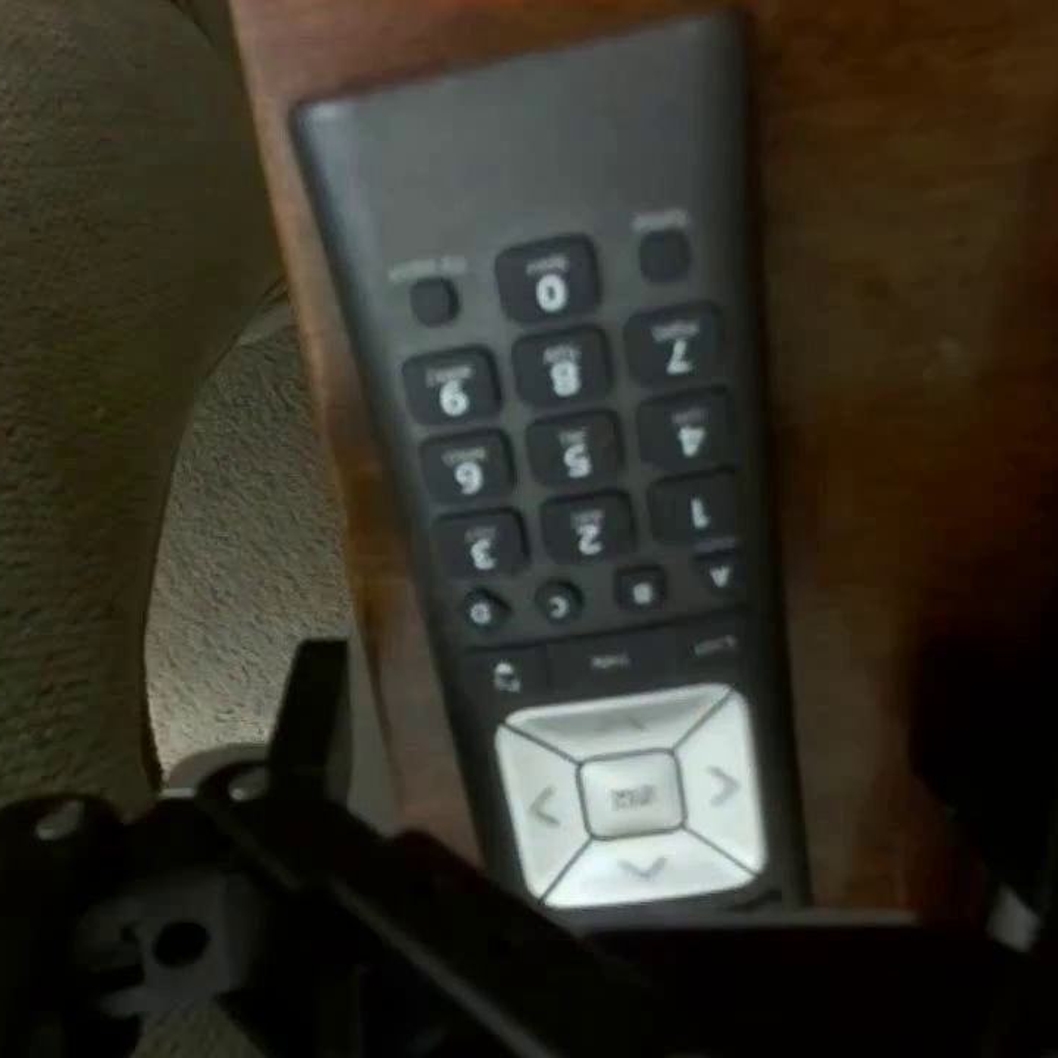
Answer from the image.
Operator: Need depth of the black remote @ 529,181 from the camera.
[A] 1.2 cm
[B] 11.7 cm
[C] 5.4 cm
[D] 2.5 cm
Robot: [B] 11.7 cm
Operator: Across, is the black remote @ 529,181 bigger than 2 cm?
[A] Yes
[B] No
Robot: [A] Yes
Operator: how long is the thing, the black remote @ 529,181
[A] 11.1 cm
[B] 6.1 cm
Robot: [A] 11.1 cm
